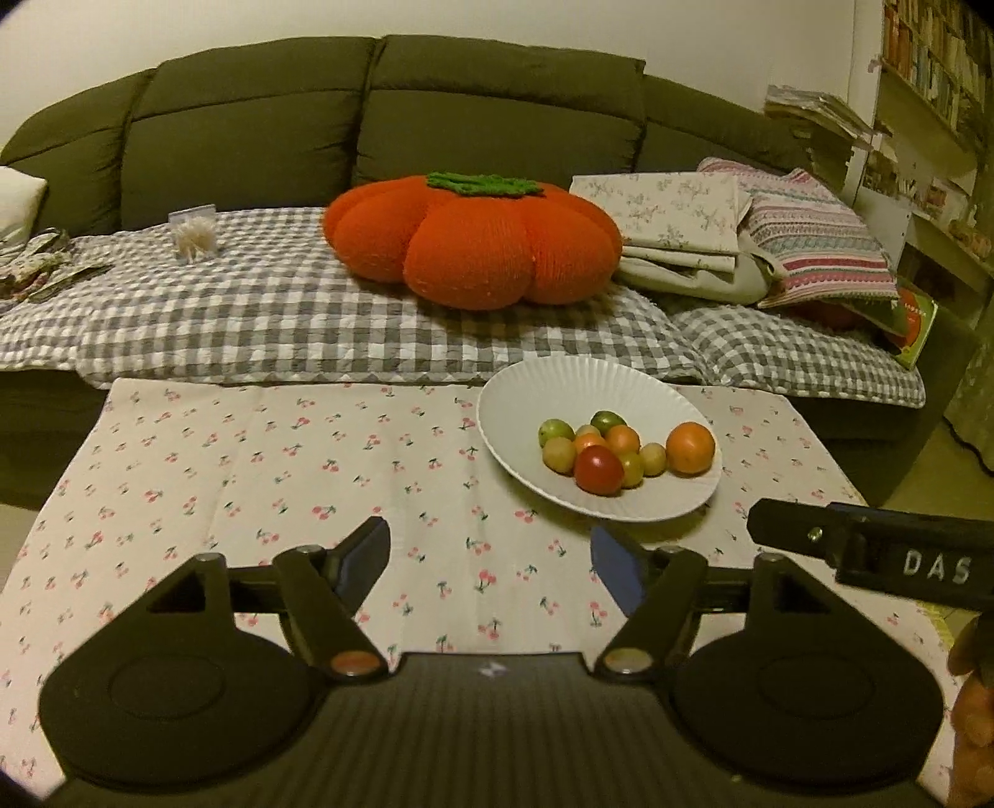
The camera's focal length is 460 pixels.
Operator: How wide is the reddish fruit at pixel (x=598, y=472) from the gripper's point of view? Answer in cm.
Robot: Around 3.8 cm across.
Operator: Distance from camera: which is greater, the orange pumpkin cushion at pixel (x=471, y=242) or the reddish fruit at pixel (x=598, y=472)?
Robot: Looks like the orange pumpkin cushion.
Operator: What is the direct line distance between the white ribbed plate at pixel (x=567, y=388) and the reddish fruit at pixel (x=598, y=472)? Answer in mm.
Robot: 132 mm or so.
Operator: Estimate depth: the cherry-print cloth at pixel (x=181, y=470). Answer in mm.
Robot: Estimated at 325 mm.
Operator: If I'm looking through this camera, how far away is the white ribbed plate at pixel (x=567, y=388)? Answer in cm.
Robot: 44.1 cm, roughly.
